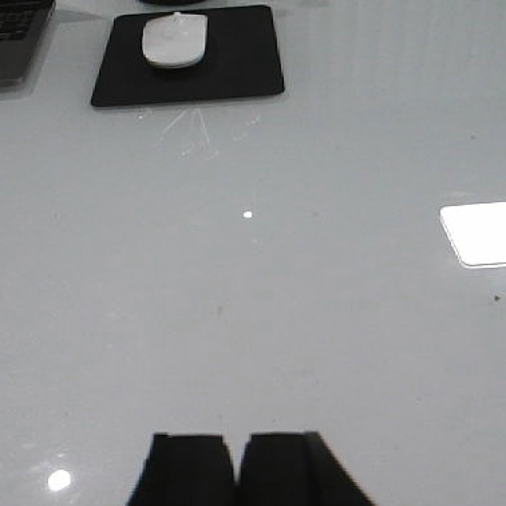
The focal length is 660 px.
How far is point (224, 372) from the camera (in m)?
0.334
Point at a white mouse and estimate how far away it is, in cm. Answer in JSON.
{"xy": [174, 39], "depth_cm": 59.4}
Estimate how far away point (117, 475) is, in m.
0.294
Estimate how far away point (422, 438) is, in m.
0.298
